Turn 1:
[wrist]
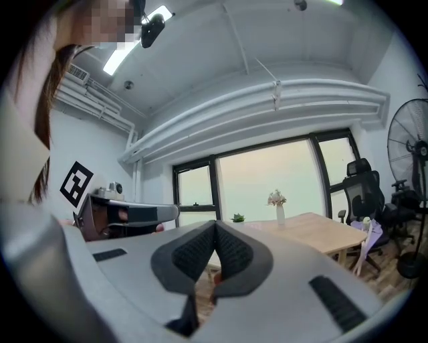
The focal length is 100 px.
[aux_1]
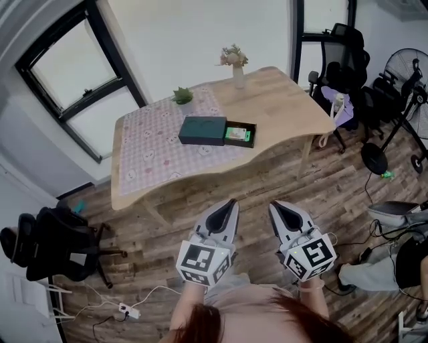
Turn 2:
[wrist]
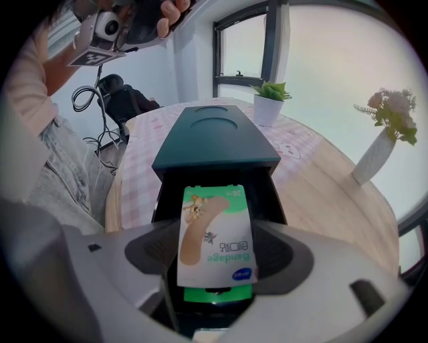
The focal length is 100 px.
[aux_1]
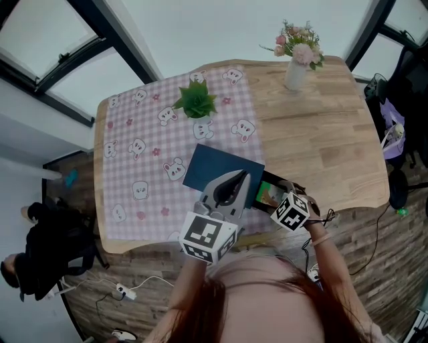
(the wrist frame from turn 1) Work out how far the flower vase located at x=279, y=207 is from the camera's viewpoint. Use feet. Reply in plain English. Looks like 2.7 feet.
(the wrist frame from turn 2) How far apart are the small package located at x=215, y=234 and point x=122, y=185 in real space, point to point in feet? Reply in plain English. Straight line: 0.7 feet.
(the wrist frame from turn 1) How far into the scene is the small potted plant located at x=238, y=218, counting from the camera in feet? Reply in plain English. About 2.8 feet from the camera.
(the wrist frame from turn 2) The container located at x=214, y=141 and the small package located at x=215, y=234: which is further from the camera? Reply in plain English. The container is deeper.
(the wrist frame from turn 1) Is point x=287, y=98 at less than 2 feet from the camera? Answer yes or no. no
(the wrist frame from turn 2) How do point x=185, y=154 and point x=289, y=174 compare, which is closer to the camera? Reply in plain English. That would be point x=185, y=154.
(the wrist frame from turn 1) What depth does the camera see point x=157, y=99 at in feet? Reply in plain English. Point x=157, y=99 sits about 6.4 feet away.
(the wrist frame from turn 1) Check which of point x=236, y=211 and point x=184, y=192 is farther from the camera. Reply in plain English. I'd go with point x=184, y=192.
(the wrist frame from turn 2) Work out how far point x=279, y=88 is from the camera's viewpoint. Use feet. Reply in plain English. Point x=279, y=88 sits about 0.8 feet away.
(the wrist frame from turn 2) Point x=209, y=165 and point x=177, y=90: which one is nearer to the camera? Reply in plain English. The nearer one is point x=209, y=165.
